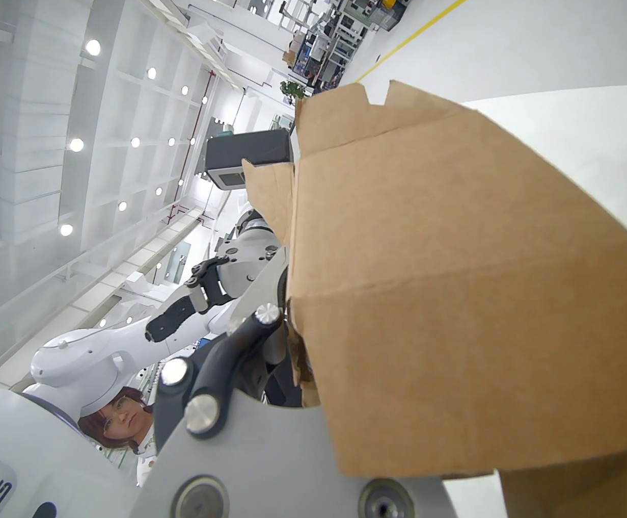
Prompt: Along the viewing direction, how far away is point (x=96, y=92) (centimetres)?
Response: 348.6 centimetres

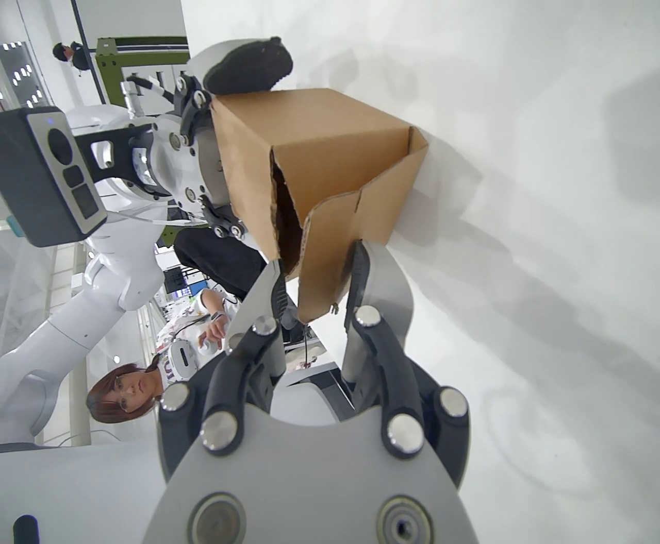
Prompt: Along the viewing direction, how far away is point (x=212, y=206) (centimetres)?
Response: 18.4 centimetres

